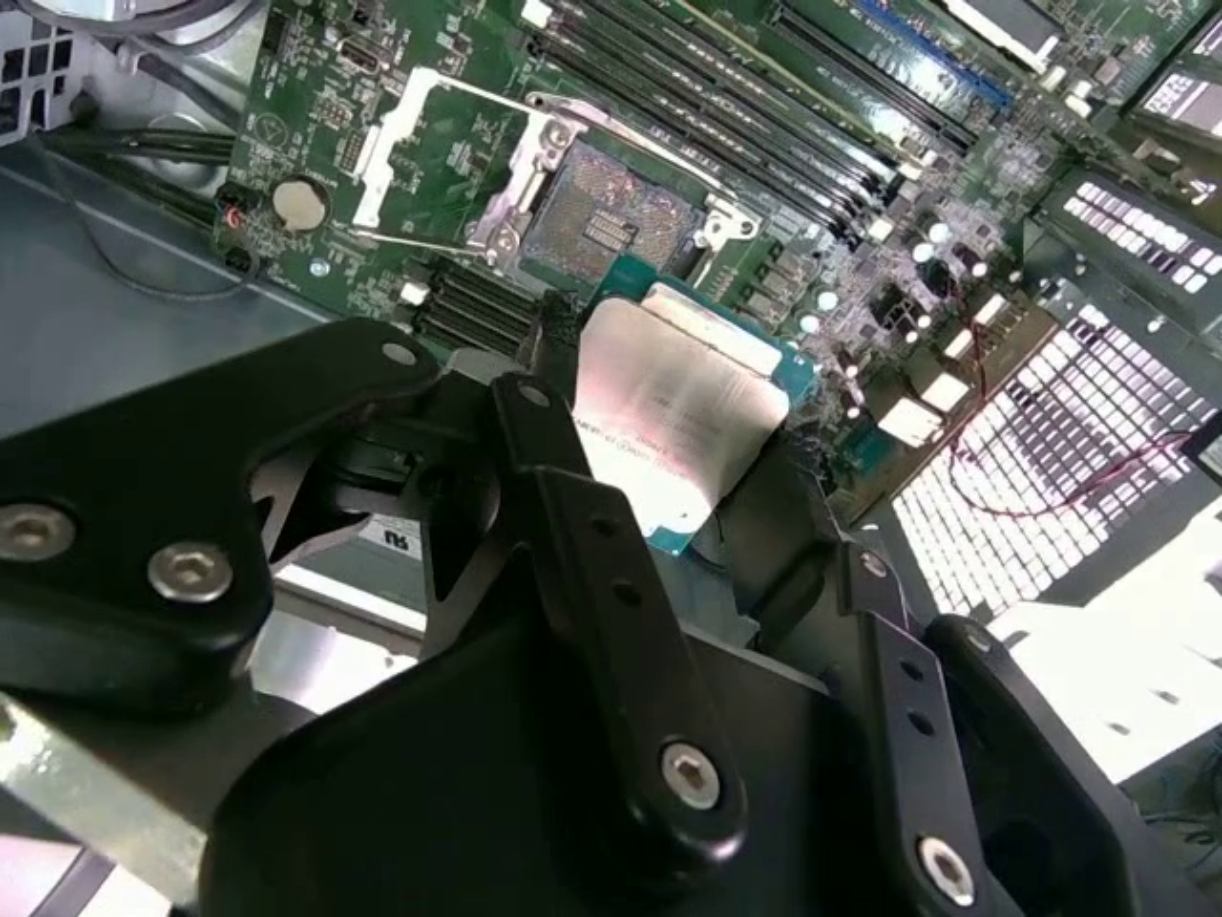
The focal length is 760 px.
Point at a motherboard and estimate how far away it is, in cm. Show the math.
Pixel: (833, 167)
Opposite edges: (216, 234), (1020, 234)
Size in pixels = 1020 - 216 = 804 px
Physical size ≈ 32.8 cm
Distance = focal length · physical size / size in pixels = 760 · 32.8 / 804 = 31.0 cm
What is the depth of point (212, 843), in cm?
5.2
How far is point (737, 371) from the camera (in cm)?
14.3
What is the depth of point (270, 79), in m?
0.277
